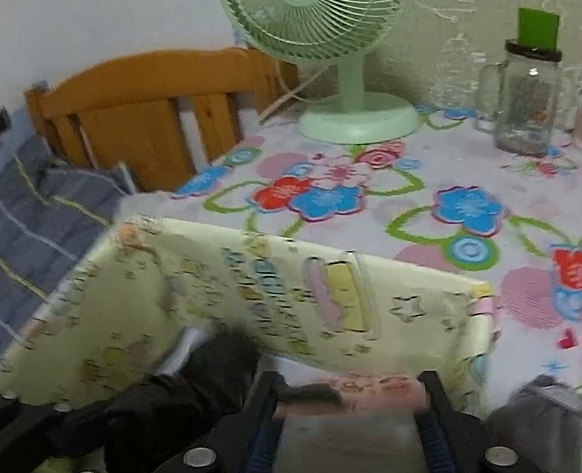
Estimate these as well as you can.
Let me know the depth of the point at (581, 2). Use mm. No need to be exact. -> Roughly 360 mm.
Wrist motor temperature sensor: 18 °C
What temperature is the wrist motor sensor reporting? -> The wrist motor temperature sensor reports 18 °C.
Give me the range from the camera to the point at (353, 392). Use mm. No need to be exact. -> Roughly 103 mm.
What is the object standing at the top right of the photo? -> A clear jar with a green top
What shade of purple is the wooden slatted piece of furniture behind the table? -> It isn't purple; the wooden slatted furniture is orange-brown.
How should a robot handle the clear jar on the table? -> Grip it gently around its body and keep it upright, as it may be breakable.
